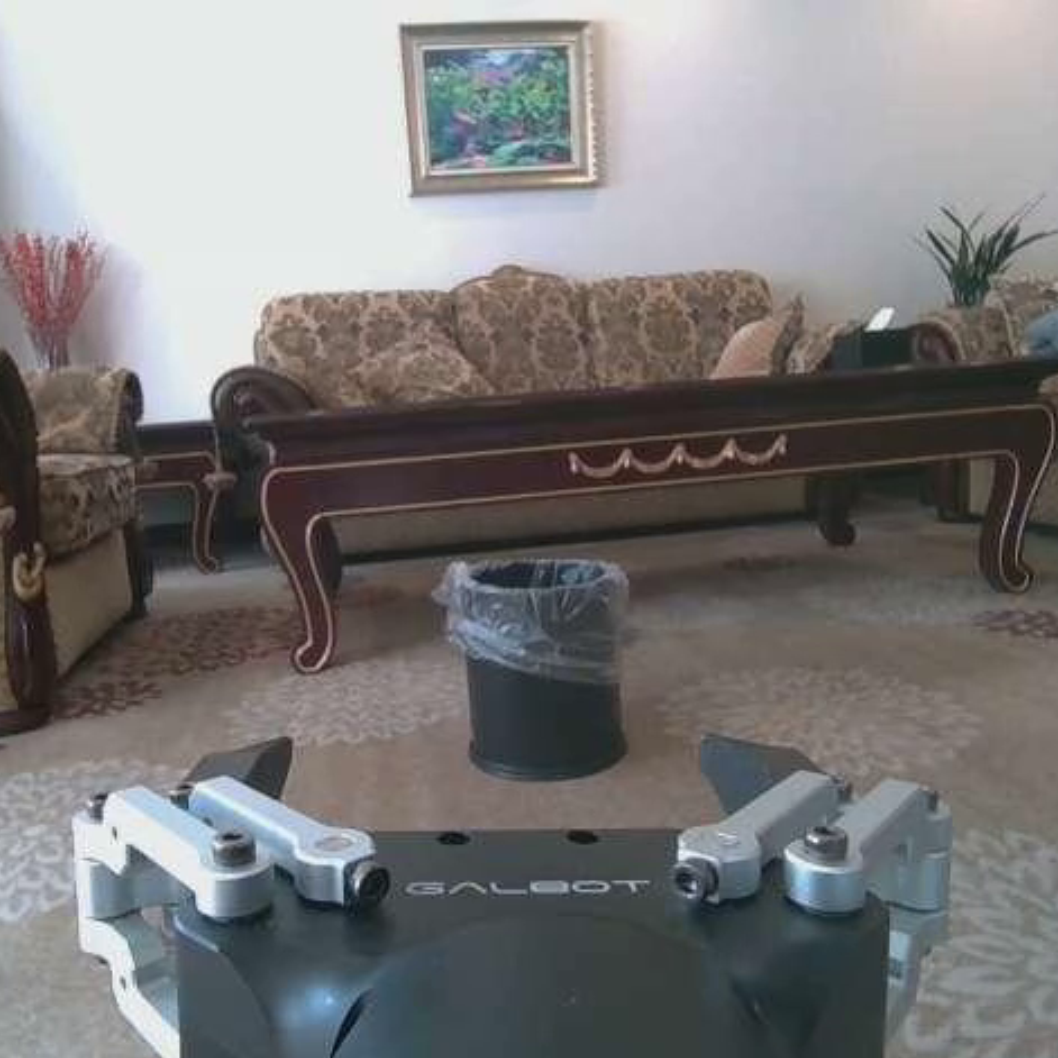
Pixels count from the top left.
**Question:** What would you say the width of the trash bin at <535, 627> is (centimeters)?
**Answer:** Just about 19.9 centimeters.

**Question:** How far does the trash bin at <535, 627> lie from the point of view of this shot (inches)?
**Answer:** Maybe 44.8 inches.

